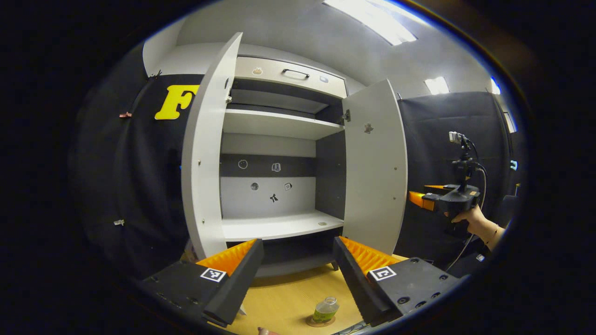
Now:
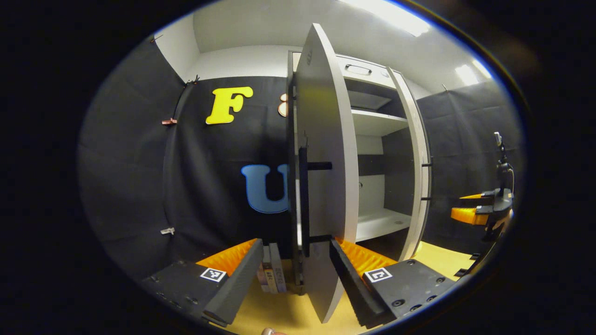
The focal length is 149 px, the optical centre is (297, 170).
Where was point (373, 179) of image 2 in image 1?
[303, 180]
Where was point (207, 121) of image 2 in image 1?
[156, 116]
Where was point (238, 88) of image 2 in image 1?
[190, 85]
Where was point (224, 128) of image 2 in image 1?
[169, 124]
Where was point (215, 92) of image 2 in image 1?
[169, 88]
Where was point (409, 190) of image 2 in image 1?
[340, 192]
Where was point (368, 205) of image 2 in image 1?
[296, 205]
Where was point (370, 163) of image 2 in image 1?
[302, 165]
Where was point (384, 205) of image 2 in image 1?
[315, 205]
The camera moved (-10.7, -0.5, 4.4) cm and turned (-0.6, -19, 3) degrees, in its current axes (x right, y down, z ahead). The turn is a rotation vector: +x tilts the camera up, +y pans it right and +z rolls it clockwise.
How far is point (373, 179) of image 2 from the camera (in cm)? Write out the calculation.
Match in image 1: (303, 180)
Lens distortion: too large to triangulate
Depth by eye ≈ 69.5 cm
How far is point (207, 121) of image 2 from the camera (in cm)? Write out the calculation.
Match in image 1: (156, 116)
Lens distortion: too large to triangulate
Depth by eye ≈ 71.1 cm
